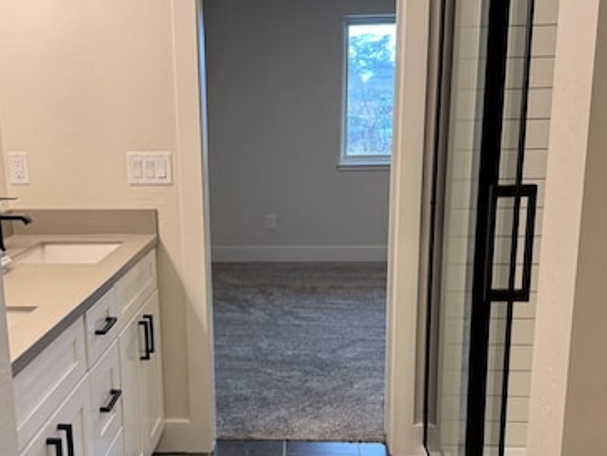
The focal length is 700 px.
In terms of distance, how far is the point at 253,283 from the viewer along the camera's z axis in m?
5.52

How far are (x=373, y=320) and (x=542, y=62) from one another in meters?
2.66

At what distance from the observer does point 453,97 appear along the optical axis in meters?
2.38

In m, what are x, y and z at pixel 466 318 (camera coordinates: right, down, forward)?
(0.49, 0.28, 2.17)

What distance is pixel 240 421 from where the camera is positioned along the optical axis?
3050mm

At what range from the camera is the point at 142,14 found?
2.49 m

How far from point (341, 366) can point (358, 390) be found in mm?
329

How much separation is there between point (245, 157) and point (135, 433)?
3943 mm

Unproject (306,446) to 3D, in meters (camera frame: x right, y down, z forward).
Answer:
(0.01, 0.89, 2.83)

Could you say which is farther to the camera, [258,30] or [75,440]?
[258,30]

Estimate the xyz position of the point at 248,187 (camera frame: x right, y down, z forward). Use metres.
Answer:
(-0.48, -0.35, 6.09)

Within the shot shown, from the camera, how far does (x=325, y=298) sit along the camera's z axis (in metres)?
5.10

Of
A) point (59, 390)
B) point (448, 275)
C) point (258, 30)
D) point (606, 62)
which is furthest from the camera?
point (258, 30)

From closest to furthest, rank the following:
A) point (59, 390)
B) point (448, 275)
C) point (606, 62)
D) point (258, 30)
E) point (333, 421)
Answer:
point (606, 62) → point (59, 390) → point (448, 275) → point (333, 421) → point (258, 30)

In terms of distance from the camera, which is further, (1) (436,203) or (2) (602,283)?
(1) (436,203)

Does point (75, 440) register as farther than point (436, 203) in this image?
No

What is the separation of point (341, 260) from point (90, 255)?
3.87 m

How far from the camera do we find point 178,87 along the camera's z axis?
8.25 ft

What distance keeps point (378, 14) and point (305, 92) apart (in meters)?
0.84

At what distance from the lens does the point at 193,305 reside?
2672 millimetres

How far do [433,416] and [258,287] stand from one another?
2.90 m

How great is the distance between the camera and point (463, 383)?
2178 millimetres

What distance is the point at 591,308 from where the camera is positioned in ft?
3.44
